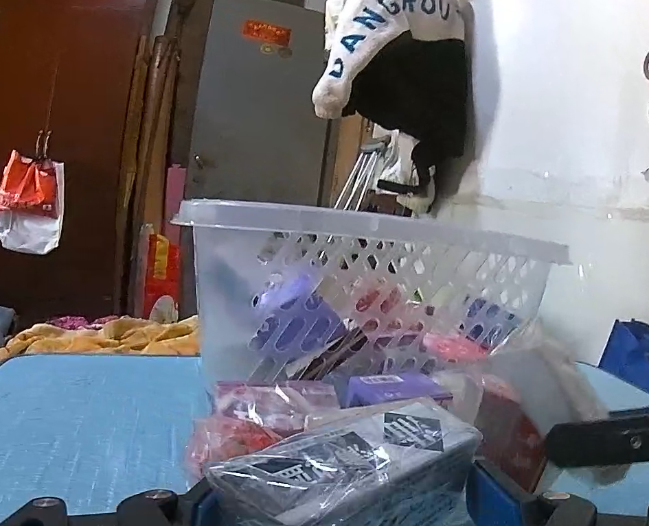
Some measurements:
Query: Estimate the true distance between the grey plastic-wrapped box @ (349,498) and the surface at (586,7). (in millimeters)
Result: Approx. 1298 mm
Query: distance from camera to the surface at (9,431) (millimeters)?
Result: Approx. 247 mm
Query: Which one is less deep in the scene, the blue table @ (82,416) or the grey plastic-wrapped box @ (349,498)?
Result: The grey plastic-wrapped box
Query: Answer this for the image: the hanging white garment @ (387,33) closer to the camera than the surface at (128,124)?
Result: Yes
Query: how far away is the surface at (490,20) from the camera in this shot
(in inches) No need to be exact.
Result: Approx. 56 in
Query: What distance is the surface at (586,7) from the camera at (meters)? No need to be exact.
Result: Approx. 1.02 m
